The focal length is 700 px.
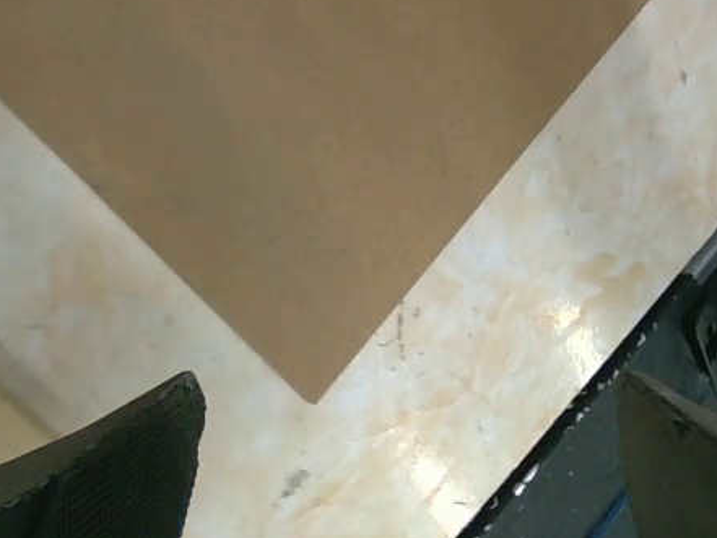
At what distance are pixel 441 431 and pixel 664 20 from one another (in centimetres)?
21.5

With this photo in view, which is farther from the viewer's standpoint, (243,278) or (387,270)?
(387,270)

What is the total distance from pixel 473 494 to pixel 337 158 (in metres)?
0.151

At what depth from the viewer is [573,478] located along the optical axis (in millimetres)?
317

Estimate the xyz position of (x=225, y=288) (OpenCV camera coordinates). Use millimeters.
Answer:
(-40, 6, 217)

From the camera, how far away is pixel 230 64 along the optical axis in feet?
0.691

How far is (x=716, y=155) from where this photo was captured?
14.00 inches

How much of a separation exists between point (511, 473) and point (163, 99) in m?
0.211

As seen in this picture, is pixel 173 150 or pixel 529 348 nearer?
pixel 173 150

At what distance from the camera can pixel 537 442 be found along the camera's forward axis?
31.3 cm

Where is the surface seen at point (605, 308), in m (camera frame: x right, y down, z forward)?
(0.116, 0.018, 0.320)

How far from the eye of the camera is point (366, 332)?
9.71 inches

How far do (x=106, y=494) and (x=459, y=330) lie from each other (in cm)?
18.7

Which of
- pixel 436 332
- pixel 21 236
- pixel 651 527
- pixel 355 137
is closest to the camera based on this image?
pixel 651 527

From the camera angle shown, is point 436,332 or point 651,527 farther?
point 436,332

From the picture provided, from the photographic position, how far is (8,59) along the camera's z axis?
18.1 cm

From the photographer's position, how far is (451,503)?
281mm

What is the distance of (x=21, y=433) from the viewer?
0.191 metres

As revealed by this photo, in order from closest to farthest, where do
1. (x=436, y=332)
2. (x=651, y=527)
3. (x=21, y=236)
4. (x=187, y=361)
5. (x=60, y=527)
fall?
(x=60, y=527) < (x=651, y=527) < (x=21, y=236) < (x=187, y=361) < (x=436, y=332)

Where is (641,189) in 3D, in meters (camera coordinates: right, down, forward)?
(0.134, -0.038, 0.324)

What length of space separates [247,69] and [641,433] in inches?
5.96

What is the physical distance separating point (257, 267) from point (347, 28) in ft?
0.270

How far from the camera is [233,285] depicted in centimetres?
21.9
